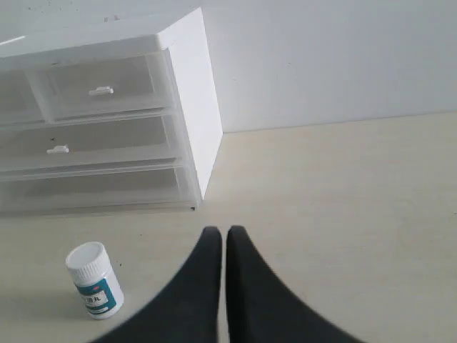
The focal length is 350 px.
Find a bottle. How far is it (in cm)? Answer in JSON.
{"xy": [95, 281], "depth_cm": 33.2}
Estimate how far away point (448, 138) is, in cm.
55.6
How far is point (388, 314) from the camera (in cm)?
30.8
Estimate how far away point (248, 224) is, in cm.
44.8
